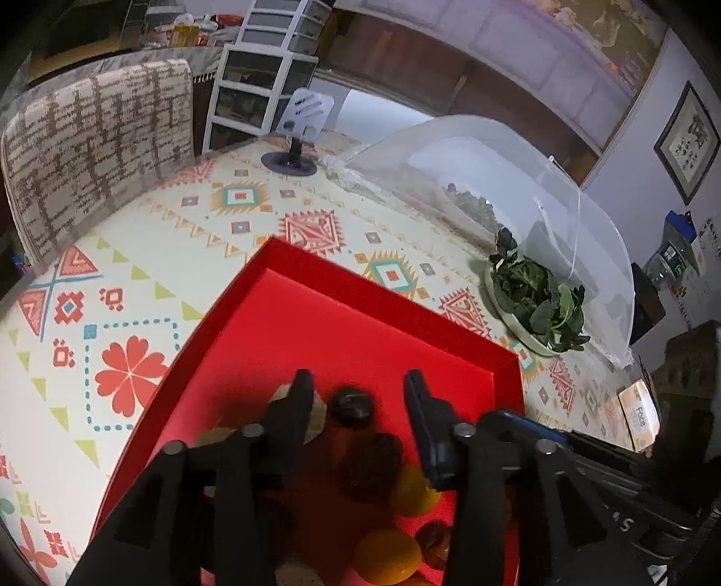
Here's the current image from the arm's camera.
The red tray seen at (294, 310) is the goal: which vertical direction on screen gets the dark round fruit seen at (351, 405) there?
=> Up
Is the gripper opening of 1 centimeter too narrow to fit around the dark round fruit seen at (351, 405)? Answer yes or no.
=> Yes
